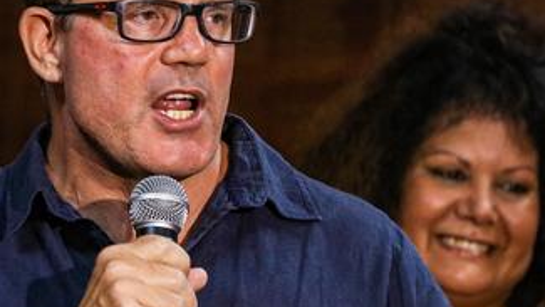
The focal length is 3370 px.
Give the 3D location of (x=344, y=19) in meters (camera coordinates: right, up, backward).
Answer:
(0.17, 0.32, -8.15)

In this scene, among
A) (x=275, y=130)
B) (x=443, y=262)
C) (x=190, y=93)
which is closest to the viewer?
(x=190, y=93)

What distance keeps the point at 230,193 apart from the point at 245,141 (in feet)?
0.46

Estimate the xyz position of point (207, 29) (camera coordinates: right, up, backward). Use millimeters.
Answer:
(-72, 136, -3683)

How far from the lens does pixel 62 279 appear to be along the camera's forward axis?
3.72 metres

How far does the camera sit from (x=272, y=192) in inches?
152

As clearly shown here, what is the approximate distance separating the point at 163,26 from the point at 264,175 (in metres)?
0.28

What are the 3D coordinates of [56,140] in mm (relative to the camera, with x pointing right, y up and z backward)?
(-257, 16, -3996)

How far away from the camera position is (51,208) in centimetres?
377

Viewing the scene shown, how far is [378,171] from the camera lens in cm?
614

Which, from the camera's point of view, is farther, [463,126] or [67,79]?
[463,126]

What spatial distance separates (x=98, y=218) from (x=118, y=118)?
7.6 inches

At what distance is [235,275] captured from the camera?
3.75m

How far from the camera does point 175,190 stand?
3.44 metres

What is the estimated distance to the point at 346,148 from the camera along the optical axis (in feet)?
20.8

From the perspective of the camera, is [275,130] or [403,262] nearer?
[403,262]

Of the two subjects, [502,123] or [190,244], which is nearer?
[190,244]

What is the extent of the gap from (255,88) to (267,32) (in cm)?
14

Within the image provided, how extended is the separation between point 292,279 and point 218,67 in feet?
0.84

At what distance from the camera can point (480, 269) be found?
5923 mm

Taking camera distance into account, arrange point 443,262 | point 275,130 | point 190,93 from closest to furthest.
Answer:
1. point 190,93
2. point 443,262
3. point 275,130

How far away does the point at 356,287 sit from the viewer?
376 cm

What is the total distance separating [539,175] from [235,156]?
2.23 meters
